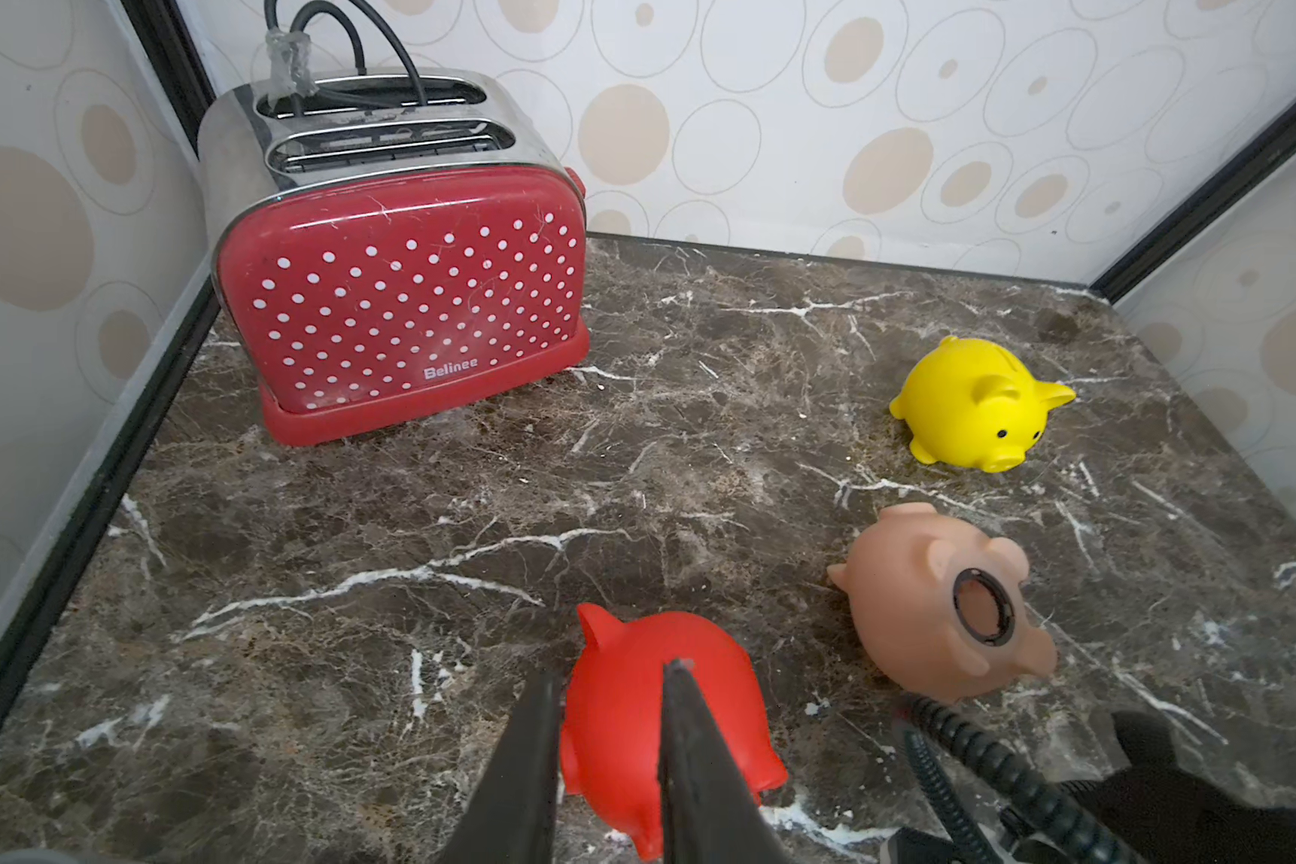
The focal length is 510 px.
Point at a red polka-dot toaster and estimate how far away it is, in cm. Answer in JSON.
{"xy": [397, 226], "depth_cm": 30.8}
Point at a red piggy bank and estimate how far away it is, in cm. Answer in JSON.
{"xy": [612, 699], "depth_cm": 26.2}
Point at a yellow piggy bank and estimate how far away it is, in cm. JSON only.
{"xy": [973, 404], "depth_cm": 43.7}
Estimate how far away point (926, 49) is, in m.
0.531
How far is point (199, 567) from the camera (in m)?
0.350
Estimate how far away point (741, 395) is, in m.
0.516
